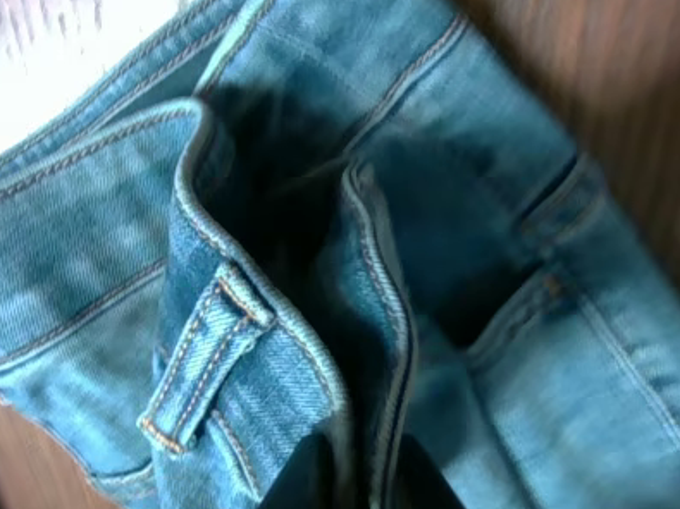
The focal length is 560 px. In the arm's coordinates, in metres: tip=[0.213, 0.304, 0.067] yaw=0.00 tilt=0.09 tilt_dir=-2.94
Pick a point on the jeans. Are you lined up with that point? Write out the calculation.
Jeans: pixel (300, 243)
Spot straight below the gripper: (380, 273)
Gap right in the picture ~ -0.020 m
Gap up in the picture ~ 0.013 m
Picture right, in the arm's axes = (cos(yaw), sin(yaw)) = (cos(0.00), sin(0.00)) = (1.000, 0.000)
Picture up, in the arm's axes = (-sin(yaw), cos(yaw)) = (0.000, 1.000)
Move = gap right * picture right + gap up * picture up = -0.020 * (1.000, 0.000) + 0.013 * (0.000, 1.000) = (-0.020, 0.013) m
New position = tip + move = (0.213, 0.304) + (-0.020, 0.013) = (0.193, 0.317) m
Distance to move = sqrt((-0.020)**2 + 0.013**2) = 0.024 m
Lined up (within 0.02 m)? 0.024 >= 0.02, so no
